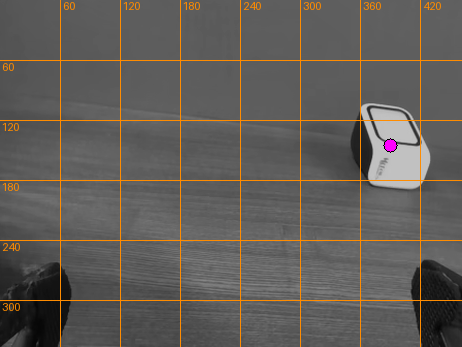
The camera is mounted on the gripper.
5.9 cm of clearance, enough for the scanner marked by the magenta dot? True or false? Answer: false
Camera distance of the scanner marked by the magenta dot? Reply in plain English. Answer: The camera is 47.4 cm from the scanner marked by the magenta dot.
